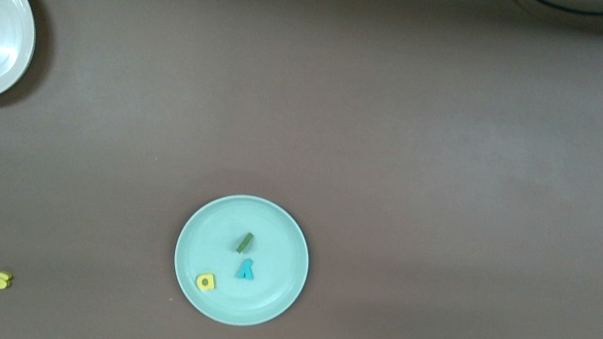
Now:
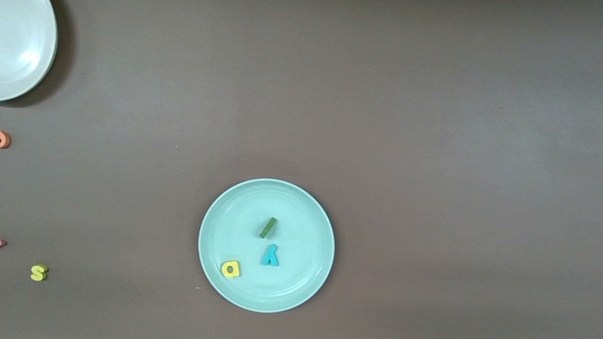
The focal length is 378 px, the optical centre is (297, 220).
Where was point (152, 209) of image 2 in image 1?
[127, 220]
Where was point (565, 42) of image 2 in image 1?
[523, 84]
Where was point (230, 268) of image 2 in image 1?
[205, 281]
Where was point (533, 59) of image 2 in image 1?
[496, 97]
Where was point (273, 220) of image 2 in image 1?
[250, 235]
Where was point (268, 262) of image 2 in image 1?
[243, 276]
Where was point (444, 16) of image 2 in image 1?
[419, 51]
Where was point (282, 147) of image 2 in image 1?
[262, 165]
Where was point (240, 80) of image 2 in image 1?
[223, 97]
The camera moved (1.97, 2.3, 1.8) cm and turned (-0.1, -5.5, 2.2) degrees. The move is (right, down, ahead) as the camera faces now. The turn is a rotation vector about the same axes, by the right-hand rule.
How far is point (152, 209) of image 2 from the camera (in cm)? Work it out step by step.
In image 1: (127, 220)
Lens distortion: small
With the camera's turn undone = (127, 220) rotated by (0.1, 5.5, -2.2) degrees = (169, 225)
Disparity in x = 169 − 152 = 17 px
Pixels from centre = 169 − 297 = -128 px
Depth = (focal length × move right − pixels from centre × move ahead) / disparity = (378 × 1.97 − (-128) × 1.8) / 17 = (744.66 − (-230.4)) / 17 = 975.06 / 17 = 57.4 cm
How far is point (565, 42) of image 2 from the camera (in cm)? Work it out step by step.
In image 1: (523, 84)
Lens distortion: small
With the camera's turn undone = (523, 84) rotated by (0.1, 5.5, -2.2) degrees = (570, 64)
Disparity in y = 64 − 42 = 22 px
Pixels from centre = 64 − 220 = -156 px
Depth = (focal length × move down − pixels from centre × move ahead) / disparity = (378 × 2.3 − (-156) × 1.8) / 22 = (869.4 − (-280.8)) / 22 = 1150.2 / 22 = 52.3 cm
